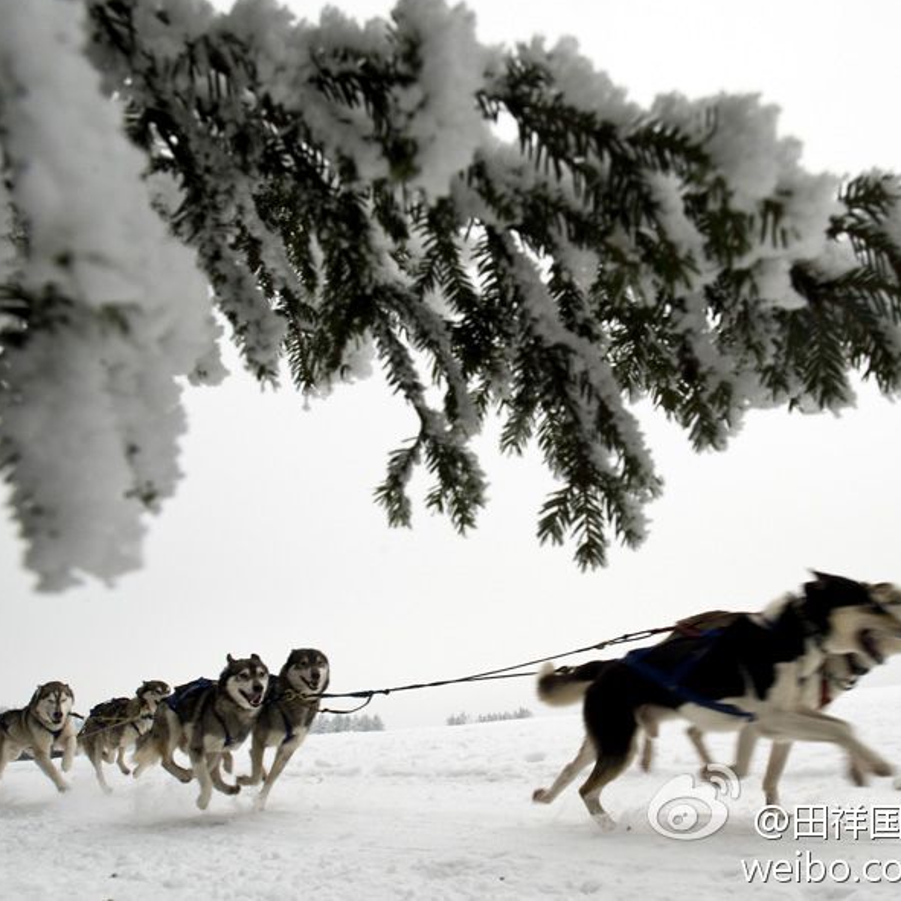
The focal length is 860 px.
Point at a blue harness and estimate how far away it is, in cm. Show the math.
Pixel: (679, 676)
Opposite edges: (630, 651), (753, 717)
Span in pixels = √((753 - 630)² + (717 - 651)²) = 140 px
Physical span ≈ 55.0 cm
Depth = focal length × physical span / span in pixels = 860 × 55.0 / 140 = 337.9 cm
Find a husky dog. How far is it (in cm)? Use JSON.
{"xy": [724, 682], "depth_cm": 328.4}
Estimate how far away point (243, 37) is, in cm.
151.9
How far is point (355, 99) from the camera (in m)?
1.503
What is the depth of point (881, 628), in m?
3.195
